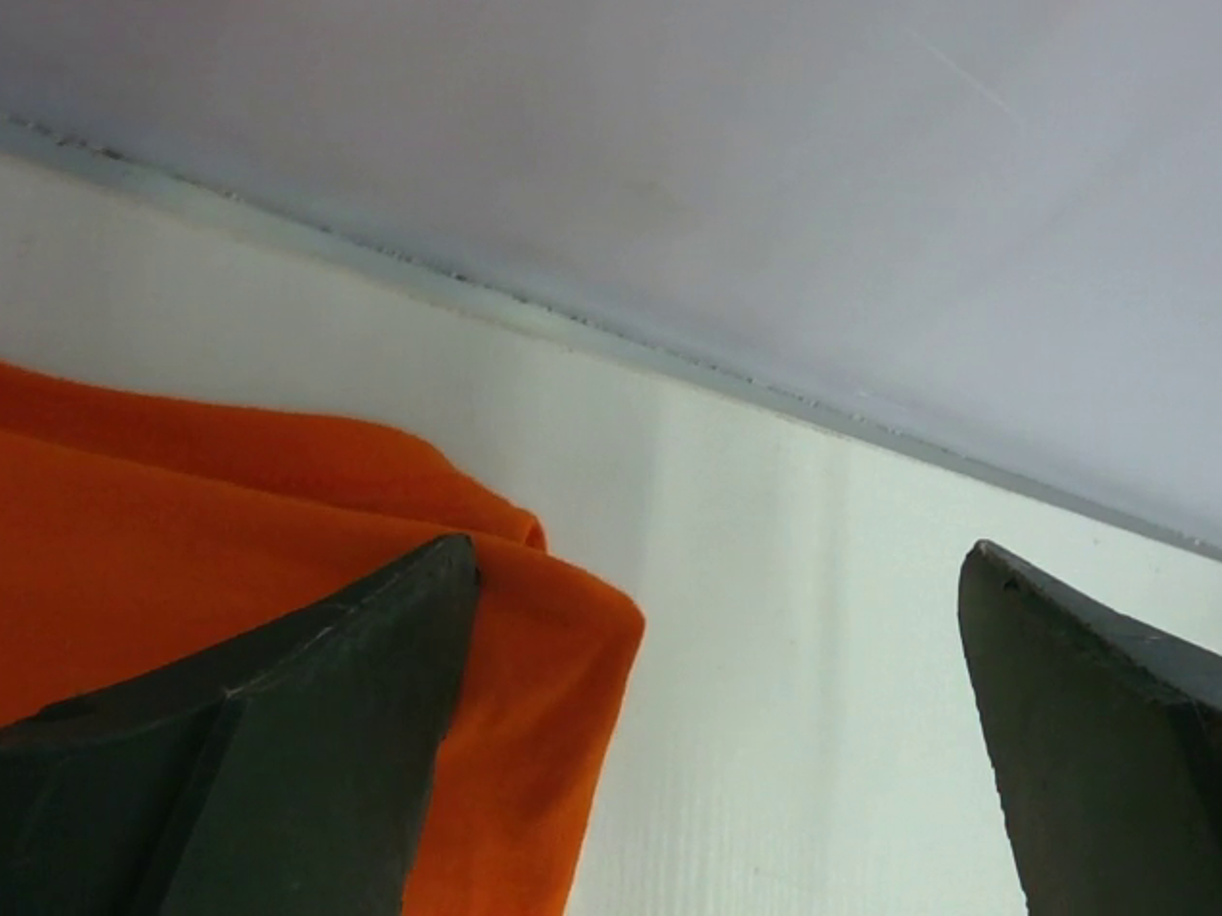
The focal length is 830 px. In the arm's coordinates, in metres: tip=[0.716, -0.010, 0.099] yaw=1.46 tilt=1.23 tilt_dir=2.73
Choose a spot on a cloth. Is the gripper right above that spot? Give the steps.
Cloth: pixel (68, 491)
Spot straight below the gripper: (528, 587)
Error right in the picture ≈ -0.091 m
Error up in the picture ≈ 0.008 m
Picture right, in the arm's axes = (cos(yaw), sin(yaw)) = (cos(1.46), sin(1.46)) = (0.111, 0.994)
Picture up, in the arm's axes = (-sin(yaw), cos(yaw)) = (-0.994, 0.111)
Move = error right × picture right + error up × picture up = -0.091 × (0.111, 0.994) + 0.008 × (-0.994, 0.111) = (-0.018, -0.090) m
New position = tip + move = (0.716, -0.010) + (-0.018, -0.090) = (0.698, -0.100) m
Length of the move = √((-0.018)² + (-0.090)²) = 0.092 m
Lined up (within 0.02 m)? 0.092 ≥ 0.02, so no
